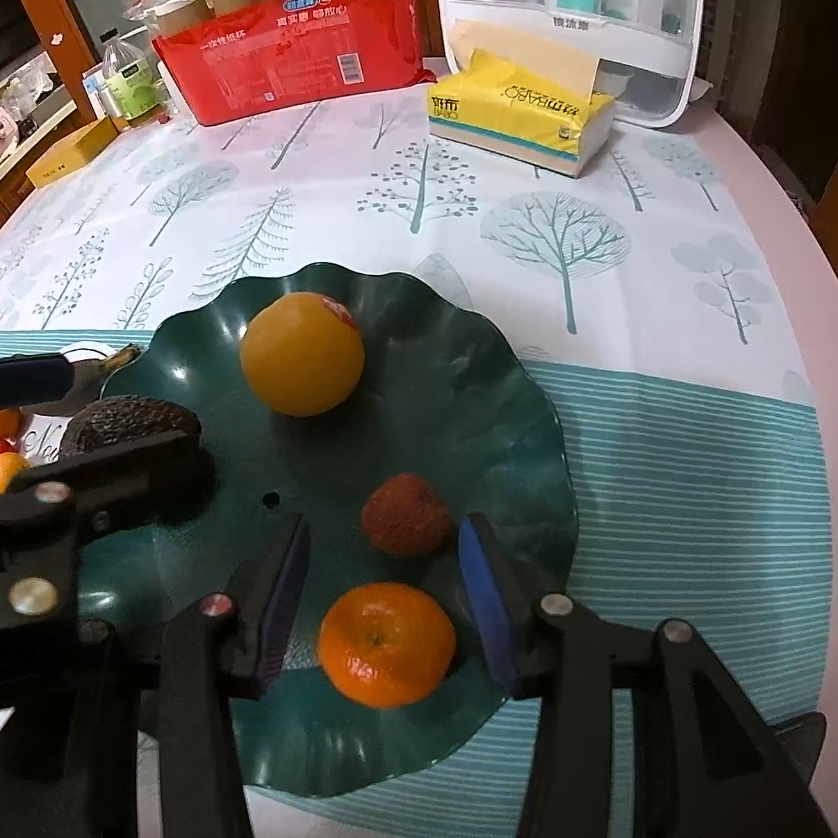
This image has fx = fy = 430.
Q1. If your gaze crosses the photo side to side and lands on the dark avocado earlier than the lychee, which edge is it heading toward, right or left? Answer in JSON.
A1. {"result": "right"}

Q2. In pixel coordinates, is x of the dark avocado minus x of the mandarin seen at column 385, row 643 positive or negative? Answer in JSON.
A2. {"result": "negative"}

Q3. To crop this photo so the yellow tissue pack stays in but the mandarin seen at column 385, row 643 is cut off, which side should I trim from, right or left? Answer in JSON.
A3. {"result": "left"}

Q4. If the lychee were put where the yellow tissue pack is and the yellow tissue pack where the lychee is, would the yellow tissue pack be moving toward the camera? Answer in JSON.
A4. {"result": "yes"}

Q5. If the two objects were slid sideways until they lined up along the camera's line of sight, which would be blocked from view, the mandarin seen at column 385, row 643 or the yellow tissue pack? Answer in JSON.
A5. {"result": "the yellow tissue pack"}

